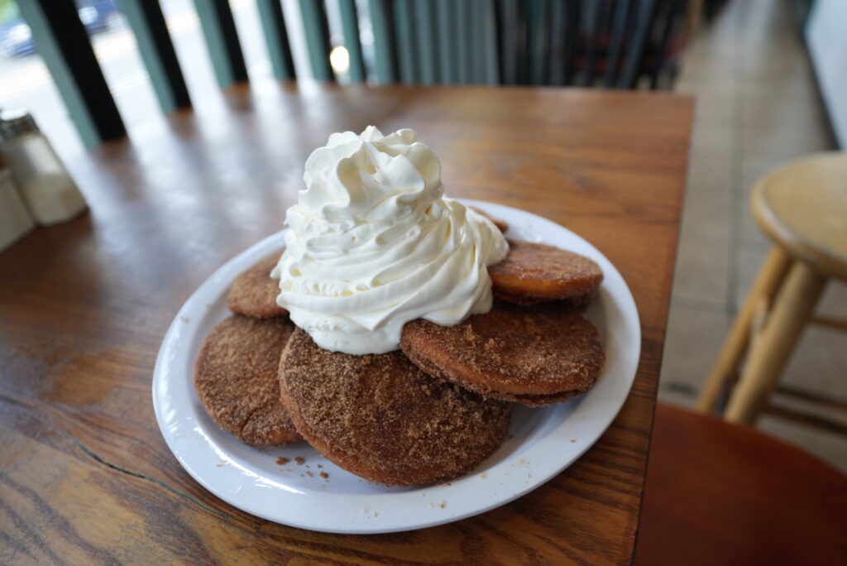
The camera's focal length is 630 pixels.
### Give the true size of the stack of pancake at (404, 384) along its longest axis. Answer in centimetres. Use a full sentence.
In the real world, the longest dimension of the stack of pancake at (404, 384) is about 20.6 centimetres.

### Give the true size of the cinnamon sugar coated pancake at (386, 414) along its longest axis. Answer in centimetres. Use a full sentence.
In the real world, the longest dimension of the cinnamon sugar coated pancake at (386, 414) is about 11.1 centimetres.

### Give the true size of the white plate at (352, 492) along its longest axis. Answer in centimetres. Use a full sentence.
In the real world, the longest dimension of the white plate at (352, 492) is about 22.8 centimetres.

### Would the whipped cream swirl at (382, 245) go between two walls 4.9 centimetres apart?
no

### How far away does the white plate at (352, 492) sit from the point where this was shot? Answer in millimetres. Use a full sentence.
Along the camera's viewing axis, the white plate at (352, 492) is 299 millimetres out.

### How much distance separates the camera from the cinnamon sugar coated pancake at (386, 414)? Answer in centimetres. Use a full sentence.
Looking through the camera, the cinnamon sugar coated pancake at (386, 414) is about 30.7 centimetres away.

